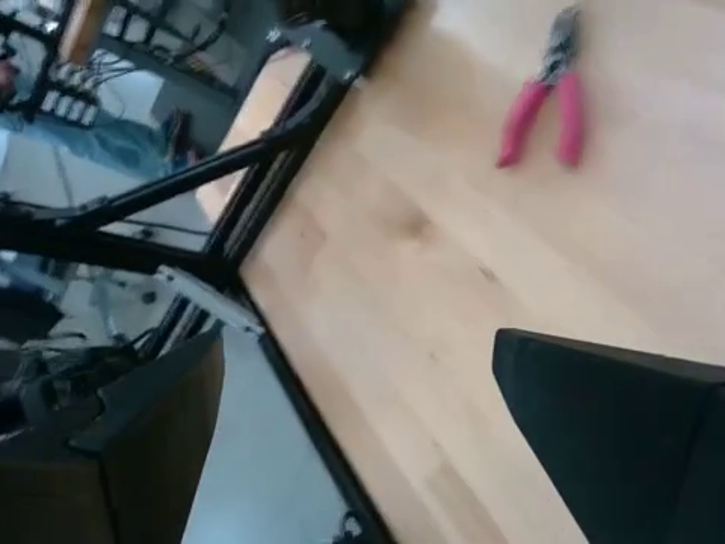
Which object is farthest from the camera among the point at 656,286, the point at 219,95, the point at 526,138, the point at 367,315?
the point at 219,95

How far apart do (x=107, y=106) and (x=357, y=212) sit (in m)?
1.651

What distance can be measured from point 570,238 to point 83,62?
5.452 ft

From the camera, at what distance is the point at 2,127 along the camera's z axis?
1649 mm

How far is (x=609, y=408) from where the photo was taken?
0.075 metres

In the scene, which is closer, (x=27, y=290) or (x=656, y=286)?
(x=656, y=286)

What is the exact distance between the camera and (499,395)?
1.336 ft

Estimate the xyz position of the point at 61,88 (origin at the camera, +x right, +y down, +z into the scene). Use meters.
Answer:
(-1.044, -0.636, 1.603)

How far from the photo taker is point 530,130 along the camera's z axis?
0.426 m

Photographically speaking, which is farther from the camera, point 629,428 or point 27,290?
point 27,290

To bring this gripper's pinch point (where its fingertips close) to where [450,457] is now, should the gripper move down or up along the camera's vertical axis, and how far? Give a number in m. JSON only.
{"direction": "down", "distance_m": 0.140}

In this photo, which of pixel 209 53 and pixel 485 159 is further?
pixel 209 53

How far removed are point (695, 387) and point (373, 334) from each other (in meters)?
0.435

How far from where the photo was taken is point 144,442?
68mm

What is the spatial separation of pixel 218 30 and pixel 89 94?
729 mm

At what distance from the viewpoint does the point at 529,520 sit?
377 mm

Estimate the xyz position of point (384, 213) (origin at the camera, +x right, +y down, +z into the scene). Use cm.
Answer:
(2.2, -6.1, 51.6)

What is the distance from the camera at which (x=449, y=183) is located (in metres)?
0.471

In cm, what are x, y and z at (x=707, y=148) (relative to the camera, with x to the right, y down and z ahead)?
(22.8, -8.2, 34.4)

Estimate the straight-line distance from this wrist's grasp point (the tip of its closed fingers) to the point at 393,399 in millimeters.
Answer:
378

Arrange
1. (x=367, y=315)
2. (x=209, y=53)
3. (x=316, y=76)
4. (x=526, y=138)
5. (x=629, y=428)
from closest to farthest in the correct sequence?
(x=629, y=428) → (x=526, y=138) → (x=367, y=315) → (x=316, y=76) → (x=209, y=53)

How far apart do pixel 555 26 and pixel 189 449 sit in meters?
0.447

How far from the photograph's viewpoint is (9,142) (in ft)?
13.878

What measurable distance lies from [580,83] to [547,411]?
385 mm

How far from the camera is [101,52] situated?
60.95 inches

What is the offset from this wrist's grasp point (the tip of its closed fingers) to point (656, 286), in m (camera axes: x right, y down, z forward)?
(0.198, -0.008, 0.241)

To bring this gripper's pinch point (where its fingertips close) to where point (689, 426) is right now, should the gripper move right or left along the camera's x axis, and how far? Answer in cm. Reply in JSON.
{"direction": "right", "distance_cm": 3.9}
